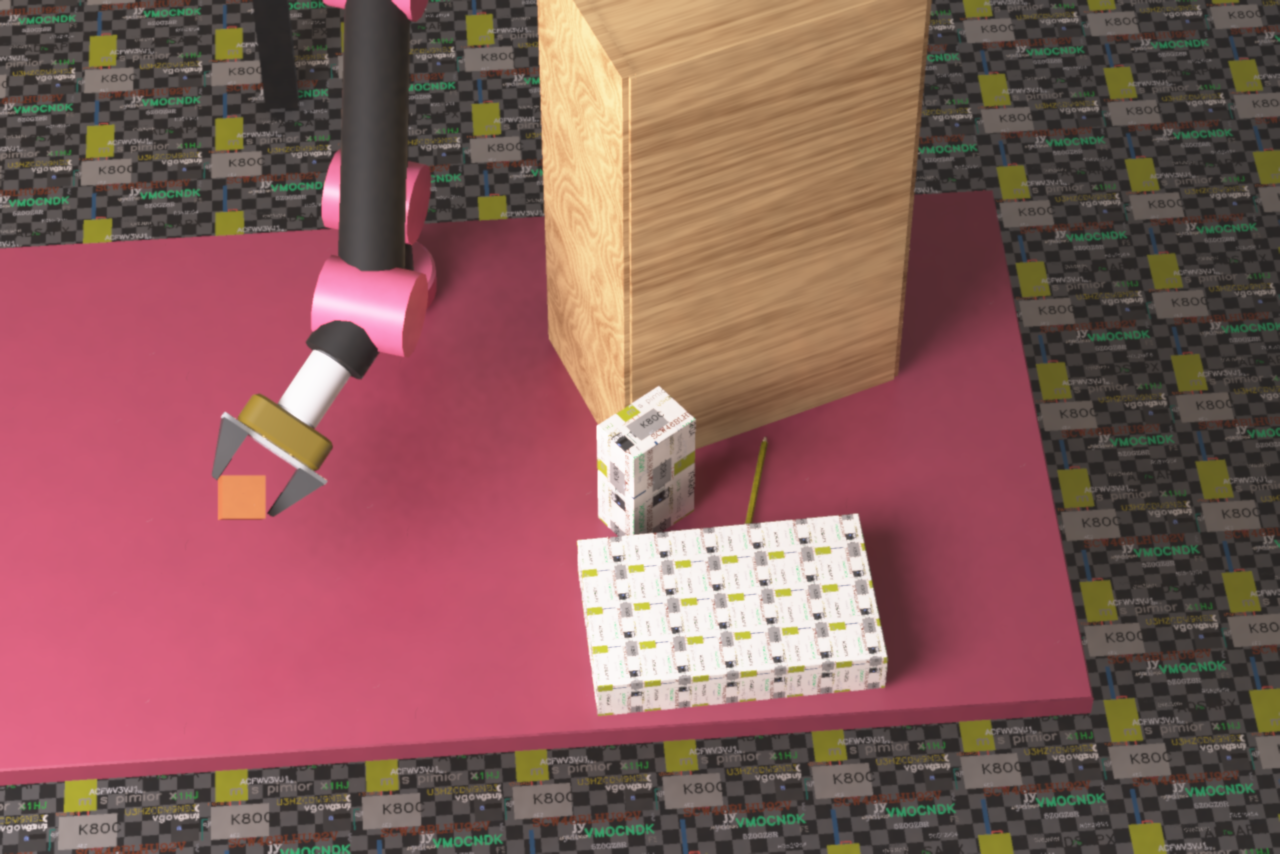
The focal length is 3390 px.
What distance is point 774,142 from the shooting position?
3463 mm

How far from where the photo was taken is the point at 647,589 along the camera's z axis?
3.602m

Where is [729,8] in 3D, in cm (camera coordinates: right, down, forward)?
(8.9, -41.5, 336.3)

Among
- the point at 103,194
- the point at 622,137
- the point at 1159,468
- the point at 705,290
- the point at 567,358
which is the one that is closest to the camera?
the point at 622,137

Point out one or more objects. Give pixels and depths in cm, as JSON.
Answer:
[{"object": "box", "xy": [646, 466], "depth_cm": 360.7}, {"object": "pencil", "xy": [756, 481], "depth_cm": 375.7}]

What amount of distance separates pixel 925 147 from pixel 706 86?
1.961 metres

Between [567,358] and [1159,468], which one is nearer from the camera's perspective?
[567,358]

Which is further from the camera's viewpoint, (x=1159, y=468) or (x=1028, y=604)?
(x=1159, y=468)

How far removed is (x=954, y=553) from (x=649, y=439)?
37.1 cm

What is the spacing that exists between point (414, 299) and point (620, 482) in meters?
0.301

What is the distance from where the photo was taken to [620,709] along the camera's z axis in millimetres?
3561

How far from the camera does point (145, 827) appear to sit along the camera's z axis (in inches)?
176.75

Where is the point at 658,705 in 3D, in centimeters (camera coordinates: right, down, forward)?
(1.9, 29.3, 356.4)

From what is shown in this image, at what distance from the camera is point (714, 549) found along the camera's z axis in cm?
363.6

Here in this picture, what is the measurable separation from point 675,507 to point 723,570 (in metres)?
0.120

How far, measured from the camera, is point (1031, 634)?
3.633 m

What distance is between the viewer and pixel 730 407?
3765mm

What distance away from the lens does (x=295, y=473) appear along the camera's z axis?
354.3 cm
